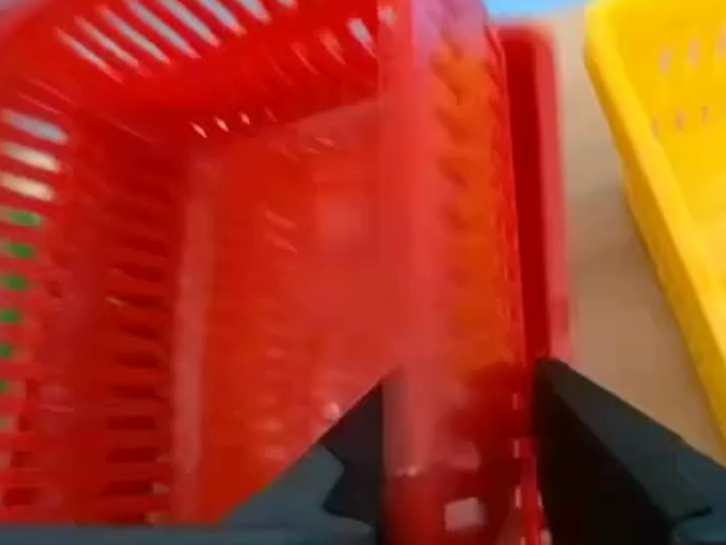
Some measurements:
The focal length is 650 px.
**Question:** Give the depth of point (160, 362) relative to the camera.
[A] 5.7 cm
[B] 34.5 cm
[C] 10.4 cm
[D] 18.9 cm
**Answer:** D

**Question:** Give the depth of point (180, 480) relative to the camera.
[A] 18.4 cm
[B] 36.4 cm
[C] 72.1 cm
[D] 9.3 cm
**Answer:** A

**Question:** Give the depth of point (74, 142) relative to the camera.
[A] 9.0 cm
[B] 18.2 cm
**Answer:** B

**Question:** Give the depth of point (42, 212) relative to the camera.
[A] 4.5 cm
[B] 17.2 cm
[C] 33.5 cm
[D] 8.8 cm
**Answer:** B

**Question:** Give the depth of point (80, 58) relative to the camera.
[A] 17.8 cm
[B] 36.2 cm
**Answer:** A

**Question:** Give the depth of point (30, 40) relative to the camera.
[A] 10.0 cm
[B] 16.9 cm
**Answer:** B

